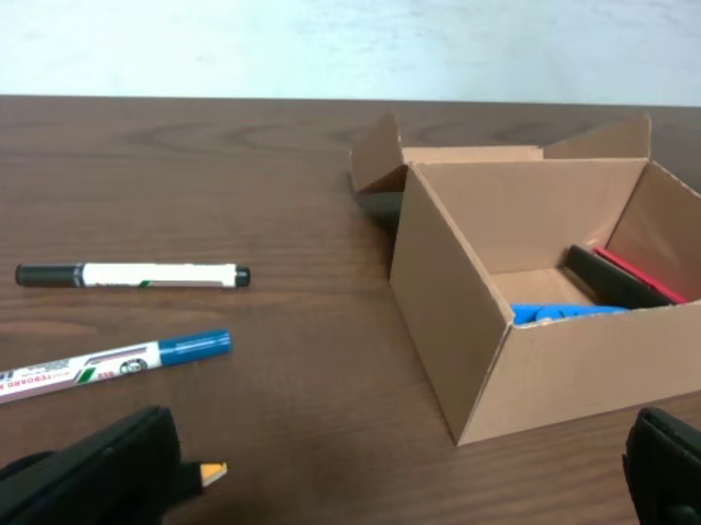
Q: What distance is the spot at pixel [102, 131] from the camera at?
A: 49.7 centimeters.
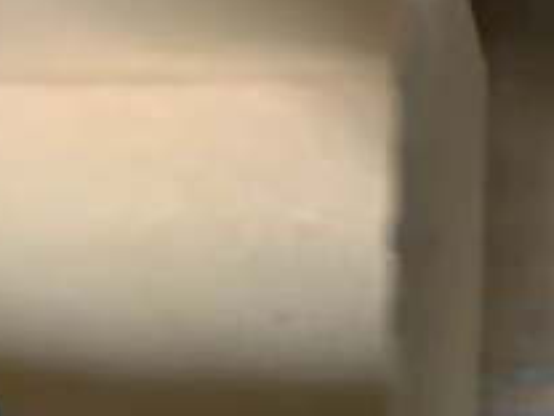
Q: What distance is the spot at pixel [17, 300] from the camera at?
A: 23.6 centimeters.
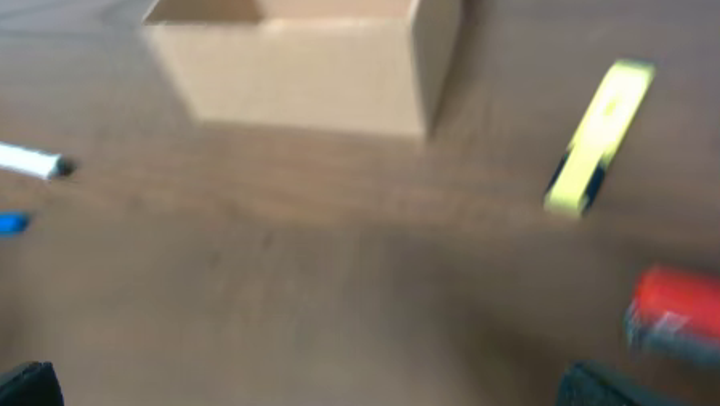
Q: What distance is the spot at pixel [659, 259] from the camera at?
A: 29.2 centimeters.
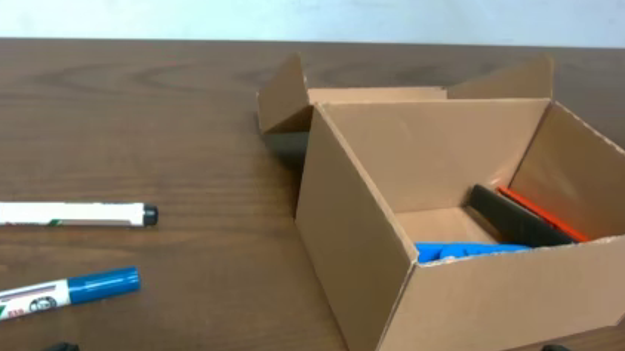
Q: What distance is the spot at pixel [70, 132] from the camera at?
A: 40.5 centimeters.
